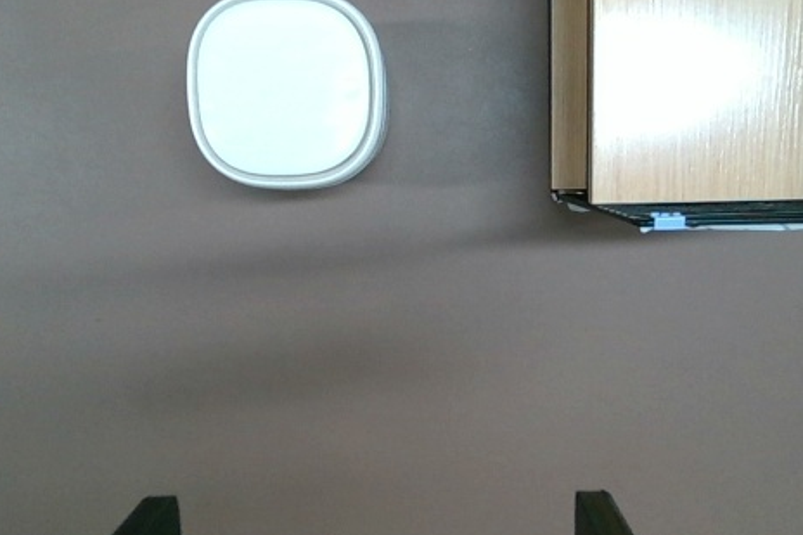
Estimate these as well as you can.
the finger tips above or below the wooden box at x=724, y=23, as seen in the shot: Below
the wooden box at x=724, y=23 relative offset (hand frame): Right 19.2 cm, up 16.4 cm, forward 27.8 cm
